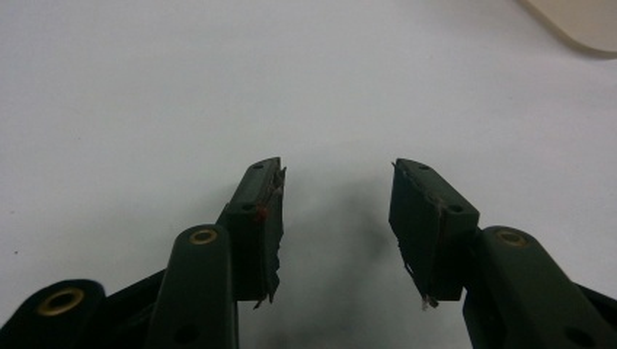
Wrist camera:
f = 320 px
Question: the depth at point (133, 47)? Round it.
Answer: ~17 centimeters

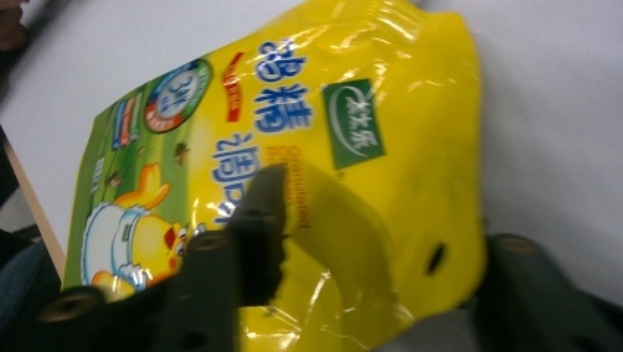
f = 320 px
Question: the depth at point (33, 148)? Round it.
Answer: ~25 centimeters

